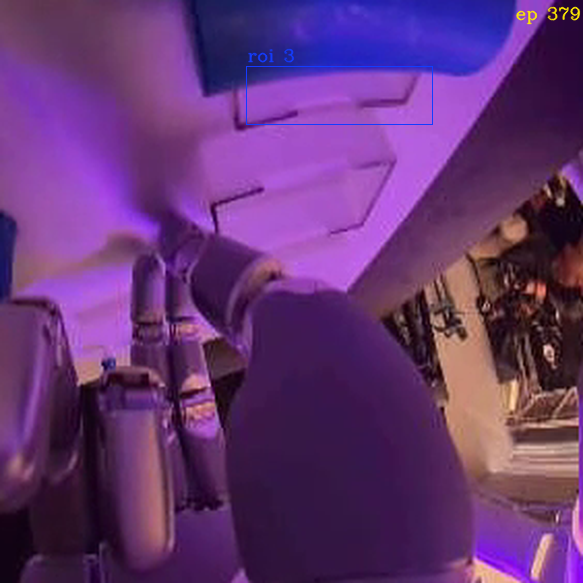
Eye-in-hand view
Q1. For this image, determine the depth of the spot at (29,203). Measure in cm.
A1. 5.6

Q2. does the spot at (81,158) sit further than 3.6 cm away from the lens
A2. Yes

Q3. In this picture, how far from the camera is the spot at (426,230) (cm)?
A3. 24.4

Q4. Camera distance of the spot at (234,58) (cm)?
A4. 3.7

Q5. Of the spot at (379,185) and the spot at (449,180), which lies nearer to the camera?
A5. spot at (379,185)

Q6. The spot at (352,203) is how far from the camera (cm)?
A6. 12.5

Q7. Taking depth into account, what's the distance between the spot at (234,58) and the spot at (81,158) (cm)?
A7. 5.1

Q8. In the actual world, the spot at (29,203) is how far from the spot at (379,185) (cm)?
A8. 12.5

